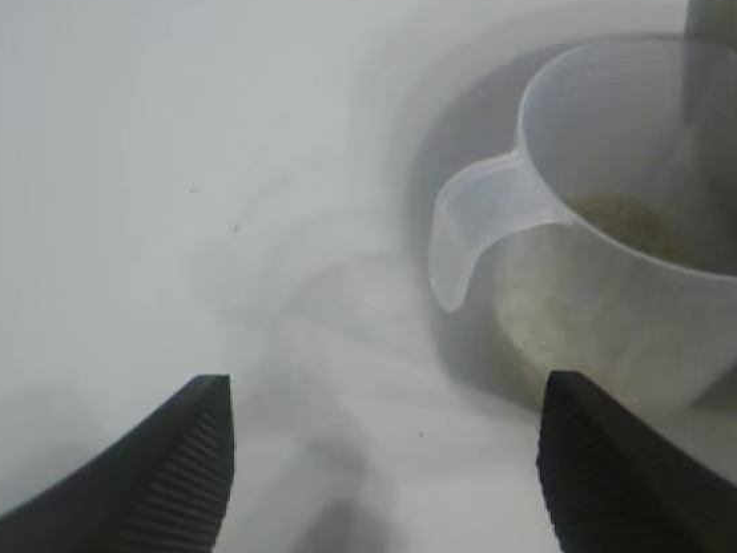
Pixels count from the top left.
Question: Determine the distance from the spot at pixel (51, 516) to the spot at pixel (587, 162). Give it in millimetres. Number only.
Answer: 168

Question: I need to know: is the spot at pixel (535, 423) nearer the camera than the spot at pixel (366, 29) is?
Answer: Yes.

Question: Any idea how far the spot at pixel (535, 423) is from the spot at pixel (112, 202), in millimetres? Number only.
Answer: 156

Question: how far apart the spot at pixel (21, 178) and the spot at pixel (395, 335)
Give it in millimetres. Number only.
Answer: 142

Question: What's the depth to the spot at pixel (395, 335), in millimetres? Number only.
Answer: 205

